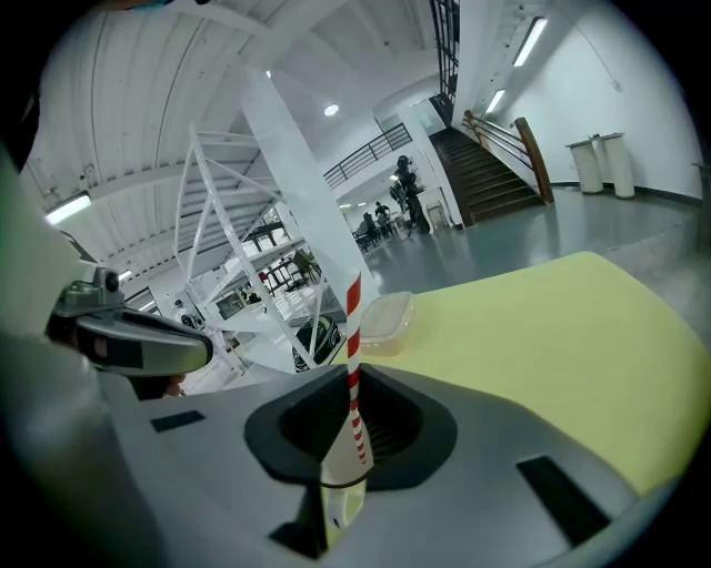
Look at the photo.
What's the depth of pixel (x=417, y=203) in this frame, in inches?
118.2in.
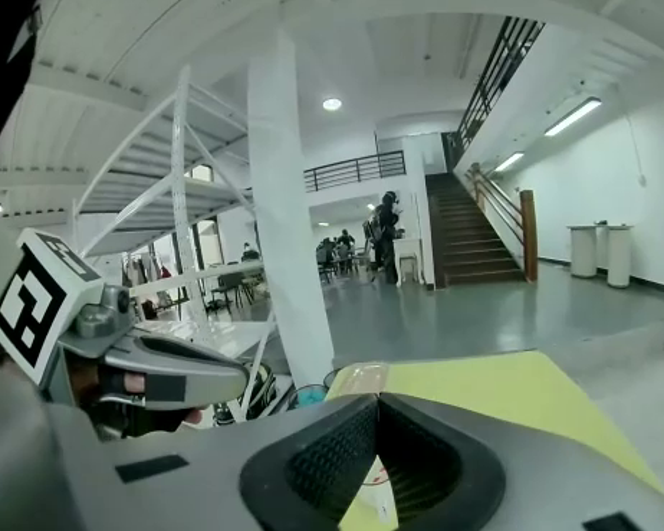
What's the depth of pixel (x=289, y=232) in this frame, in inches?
49.1in.
